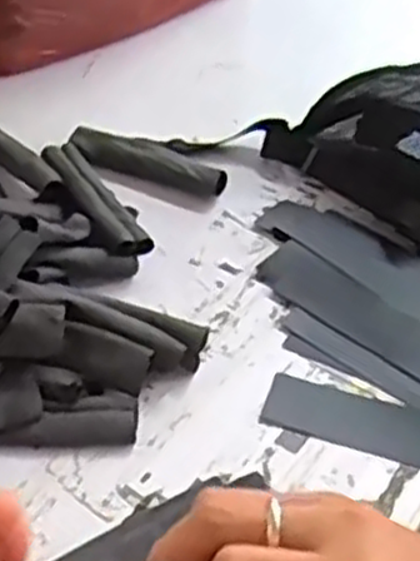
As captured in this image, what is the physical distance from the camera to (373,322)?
0.694m

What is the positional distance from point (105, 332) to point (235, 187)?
23.9 centimetres

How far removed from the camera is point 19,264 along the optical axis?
0.637 metres

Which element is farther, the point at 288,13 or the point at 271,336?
the point at 288,13

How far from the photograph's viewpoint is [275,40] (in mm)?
1371

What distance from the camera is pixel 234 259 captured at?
744 millimetres

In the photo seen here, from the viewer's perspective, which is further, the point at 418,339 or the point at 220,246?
the point at 220,246

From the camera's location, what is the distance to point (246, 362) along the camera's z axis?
26.35 inches

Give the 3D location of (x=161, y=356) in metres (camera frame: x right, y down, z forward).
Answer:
(-0.034, 0.053, 0.634)

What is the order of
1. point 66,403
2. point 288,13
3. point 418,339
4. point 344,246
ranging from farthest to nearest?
1. point 288,13
2. point 344,246
3. point 418,339
4. point 66,403

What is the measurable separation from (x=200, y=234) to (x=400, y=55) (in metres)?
0.677

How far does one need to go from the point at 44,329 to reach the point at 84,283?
0.297 feet

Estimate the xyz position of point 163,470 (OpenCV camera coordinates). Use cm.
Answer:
(-3.1, 12.3, 59.2)

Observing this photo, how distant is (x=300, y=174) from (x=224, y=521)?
550mm

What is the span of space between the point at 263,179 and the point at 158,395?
268mm

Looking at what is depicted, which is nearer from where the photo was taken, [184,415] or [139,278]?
[184,415]

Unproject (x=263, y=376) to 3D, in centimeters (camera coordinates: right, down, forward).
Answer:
(3.8, 6.9, 65.8)

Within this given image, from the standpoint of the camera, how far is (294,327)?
2.264 ft

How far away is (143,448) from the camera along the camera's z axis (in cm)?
60.3

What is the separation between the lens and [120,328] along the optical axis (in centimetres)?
62.5

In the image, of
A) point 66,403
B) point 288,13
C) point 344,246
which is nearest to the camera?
point 66,403

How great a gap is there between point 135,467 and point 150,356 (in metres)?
0.077

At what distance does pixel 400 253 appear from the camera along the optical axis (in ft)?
2.442
